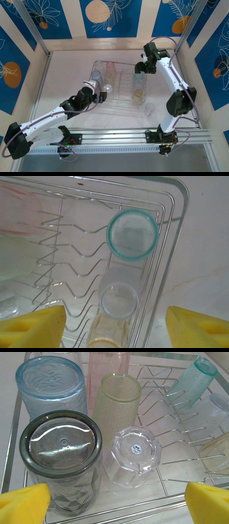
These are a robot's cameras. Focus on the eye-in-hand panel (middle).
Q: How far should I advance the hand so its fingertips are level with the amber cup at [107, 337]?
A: about 5.8cm
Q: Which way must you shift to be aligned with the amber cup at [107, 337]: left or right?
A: left
